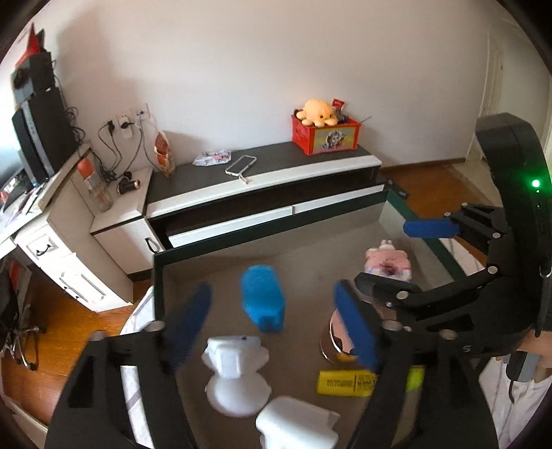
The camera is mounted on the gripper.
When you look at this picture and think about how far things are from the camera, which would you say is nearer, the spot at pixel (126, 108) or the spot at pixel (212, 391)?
the spot at pixel (212, 391)

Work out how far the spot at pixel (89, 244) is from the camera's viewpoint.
66.1 cm

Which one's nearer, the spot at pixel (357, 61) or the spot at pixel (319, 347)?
the spot at pixel (319, 347)

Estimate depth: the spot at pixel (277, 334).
17.7 cm

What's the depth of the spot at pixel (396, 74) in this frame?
97.0 cm

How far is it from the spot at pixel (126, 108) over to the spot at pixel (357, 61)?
125.8 cm

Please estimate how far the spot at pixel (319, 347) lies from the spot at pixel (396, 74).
161.0 cm

